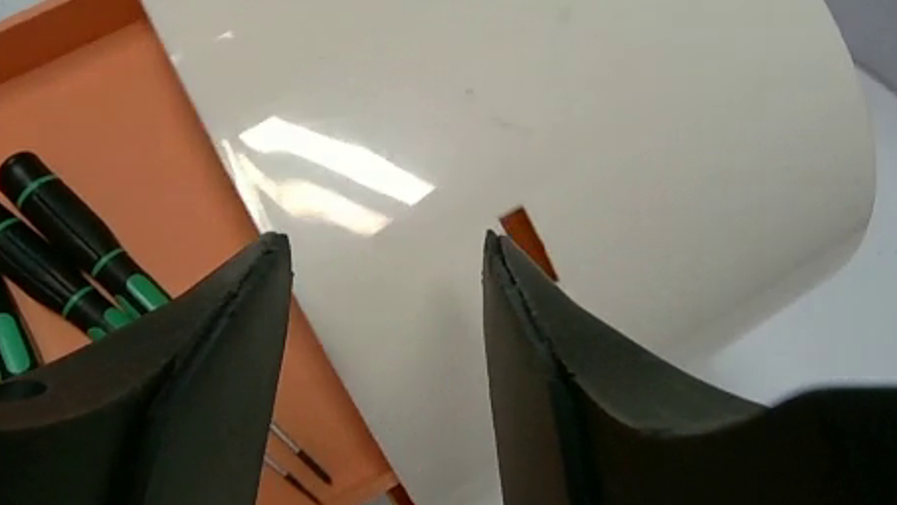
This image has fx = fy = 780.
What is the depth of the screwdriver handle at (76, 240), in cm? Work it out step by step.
Actual span: about 1.5 cm
Edge pixels: (63, 253), (99, 219)
Span in the image = sqrt((99 - 63)^2 + (253 - 219)^2) = 50 px
Distance from the camera = focal length * actual span / span in the image = 780 * 1.5 / 50 = 23.4 cm
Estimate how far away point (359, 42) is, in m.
0.201
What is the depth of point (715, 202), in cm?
21.6
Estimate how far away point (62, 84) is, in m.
0.274
